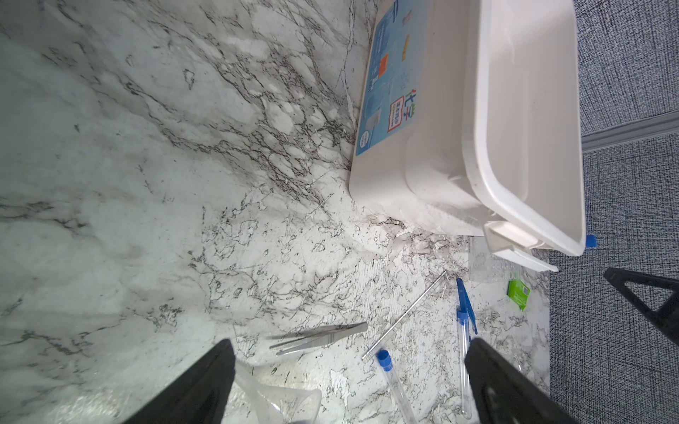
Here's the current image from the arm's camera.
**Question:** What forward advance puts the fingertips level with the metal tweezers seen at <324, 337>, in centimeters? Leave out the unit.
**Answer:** 11.4

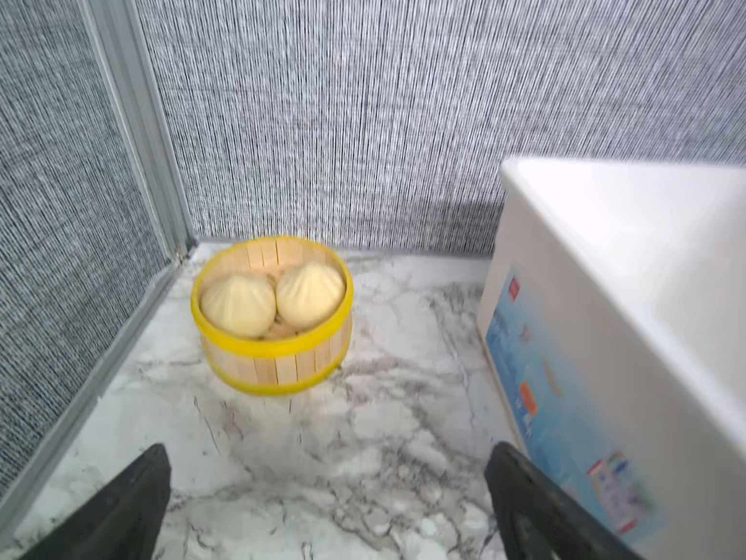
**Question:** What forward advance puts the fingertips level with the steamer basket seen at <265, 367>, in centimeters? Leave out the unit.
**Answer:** 16.3

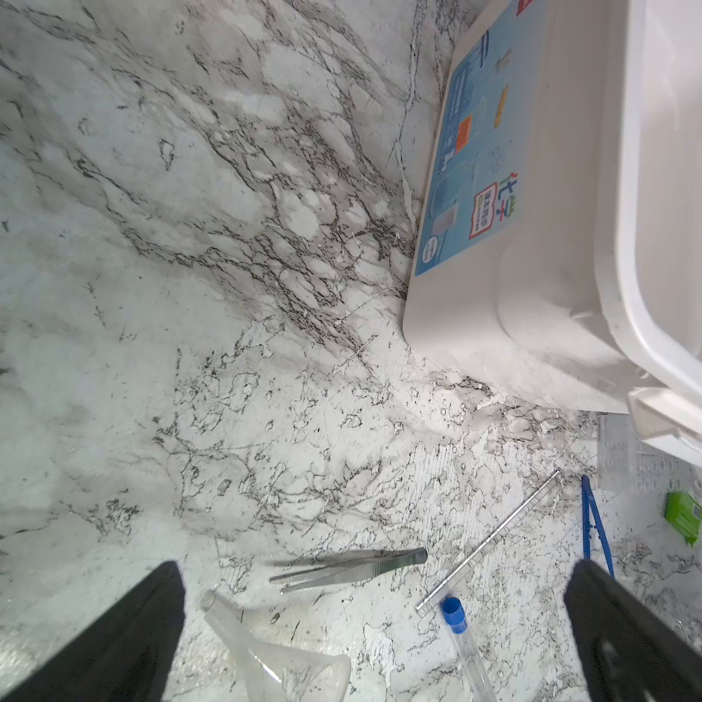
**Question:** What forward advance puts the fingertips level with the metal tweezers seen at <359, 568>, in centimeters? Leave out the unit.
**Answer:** 11.5

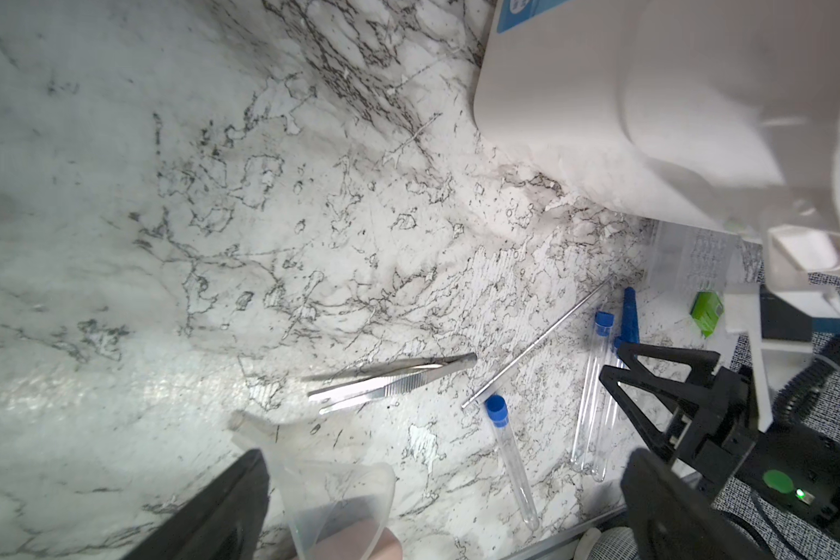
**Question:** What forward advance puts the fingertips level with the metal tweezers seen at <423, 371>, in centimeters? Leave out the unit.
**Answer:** 12.1

